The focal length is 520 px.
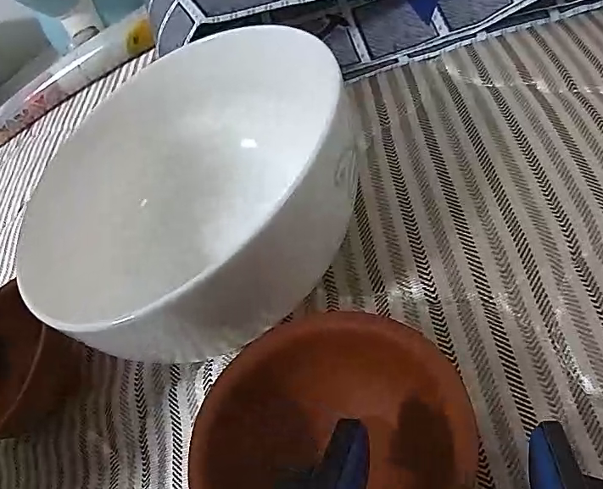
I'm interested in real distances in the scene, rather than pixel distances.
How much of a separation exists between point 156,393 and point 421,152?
0.430 ft

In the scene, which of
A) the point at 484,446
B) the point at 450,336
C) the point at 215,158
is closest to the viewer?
the point at 484,446

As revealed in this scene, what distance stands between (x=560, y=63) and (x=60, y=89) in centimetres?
34.4

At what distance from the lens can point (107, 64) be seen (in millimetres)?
355

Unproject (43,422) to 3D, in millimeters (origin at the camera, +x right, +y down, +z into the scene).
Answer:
(-114, 68, 193)

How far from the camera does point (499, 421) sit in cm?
12.5

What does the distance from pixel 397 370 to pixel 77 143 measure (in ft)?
0.492

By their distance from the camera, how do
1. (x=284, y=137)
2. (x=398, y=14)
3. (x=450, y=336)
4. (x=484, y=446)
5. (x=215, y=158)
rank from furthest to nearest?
(x=398, y=14)
(x=215, y=158)
(x=284, y=137)
(x=450, y=336)
(x=484, y=446)

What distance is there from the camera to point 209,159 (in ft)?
0.649

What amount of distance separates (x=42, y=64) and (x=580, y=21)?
0.499 metres

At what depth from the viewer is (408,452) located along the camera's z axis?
0.110m

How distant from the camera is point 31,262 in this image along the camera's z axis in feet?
0.520

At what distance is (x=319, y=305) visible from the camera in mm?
171

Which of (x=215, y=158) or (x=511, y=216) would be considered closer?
(x=511, y=216)

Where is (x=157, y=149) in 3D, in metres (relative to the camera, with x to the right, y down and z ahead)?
(-0.058, -0.038, 0.201)

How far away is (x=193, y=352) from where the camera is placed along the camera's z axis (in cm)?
13.6

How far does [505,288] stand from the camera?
147 mm

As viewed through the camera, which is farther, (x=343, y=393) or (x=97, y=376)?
(x=97, y=376)

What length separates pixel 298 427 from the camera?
0.126 metres

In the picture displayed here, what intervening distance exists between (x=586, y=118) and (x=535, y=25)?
7.1 cm

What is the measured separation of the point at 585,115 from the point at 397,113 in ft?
0.251

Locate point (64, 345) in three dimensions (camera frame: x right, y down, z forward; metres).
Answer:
(-0.095, 0.035, 0.188)

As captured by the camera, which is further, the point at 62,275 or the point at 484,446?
the point at 62,275
